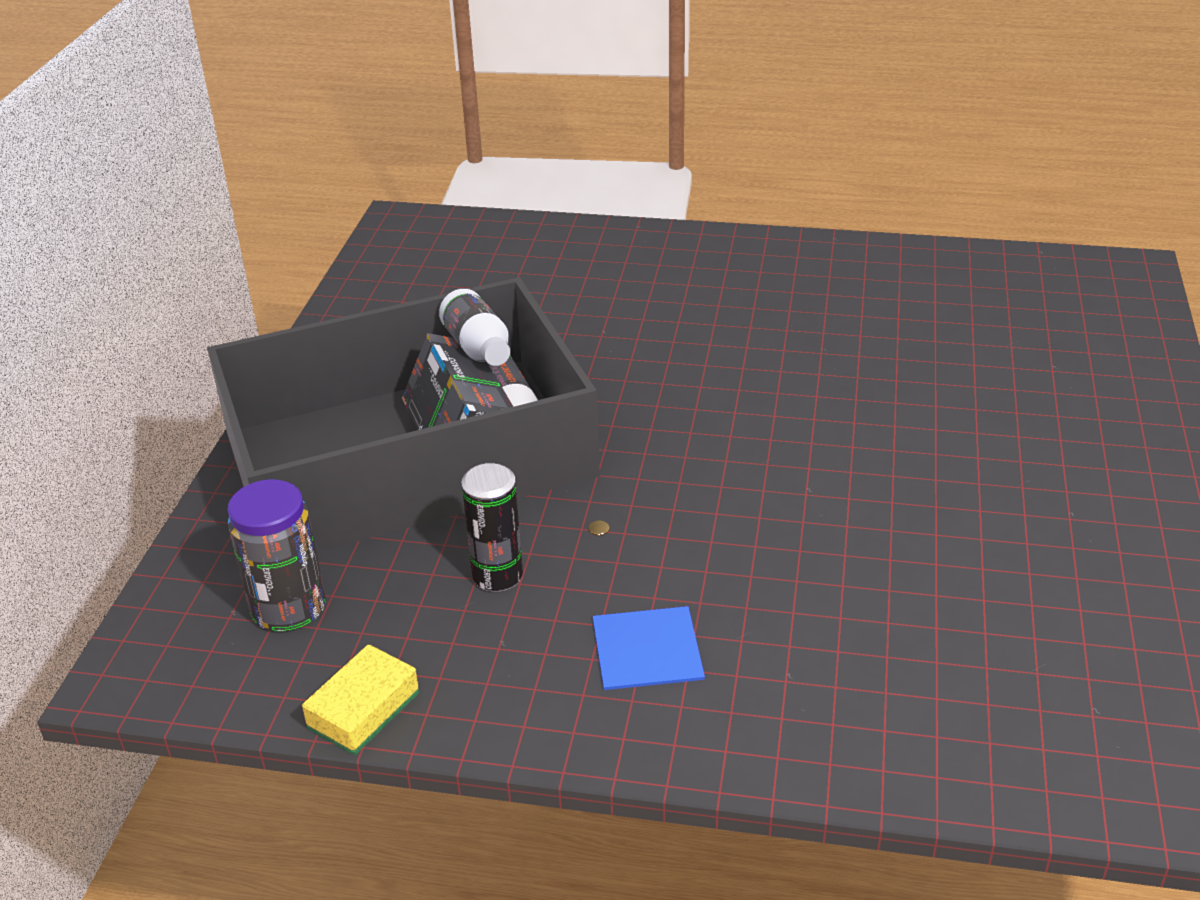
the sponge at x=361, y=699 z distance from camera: 1.31 m
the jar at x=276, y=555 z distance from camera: 1.37 m
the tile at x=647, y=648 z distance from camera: 1.40 m
